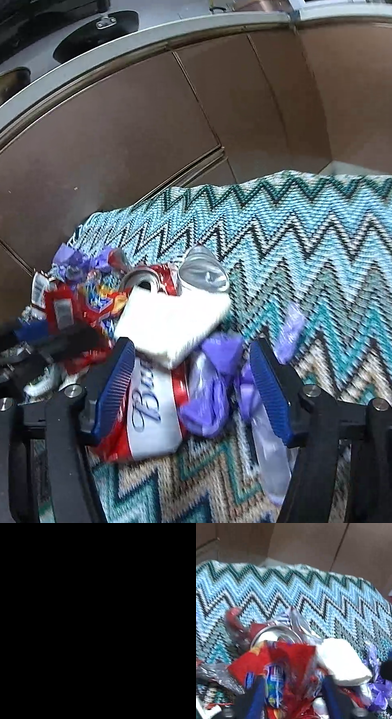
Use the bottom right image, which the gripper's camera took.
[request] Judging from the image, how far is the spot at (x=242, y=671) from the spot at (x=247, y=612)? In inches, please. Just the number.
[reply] 5.2
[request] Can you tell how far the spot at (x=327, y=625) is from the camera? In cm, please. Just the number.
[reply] 27.3
